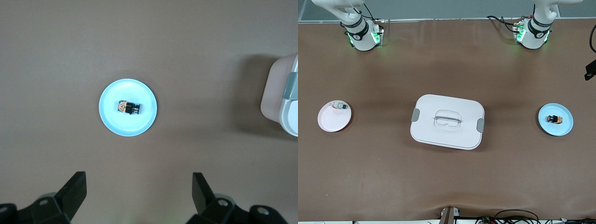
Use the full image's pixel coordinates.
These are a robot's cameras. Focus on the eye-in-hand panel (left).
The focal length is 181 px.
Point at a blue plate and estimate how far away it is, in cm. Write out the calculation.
Position in the image: (111, 122)
Opposite edges: (98, 107), (157, 107)
Span in pixels = 157 − 98 = 59 px
True span ≈ 18.7 cm
Depth = focal length × true span / span in pixels = 181 × 18.7 / 59 = 57.4 cm
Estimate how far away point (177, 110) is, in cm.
59.6
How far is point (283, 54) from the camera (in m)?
0.559
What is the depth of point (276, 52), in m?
0.558
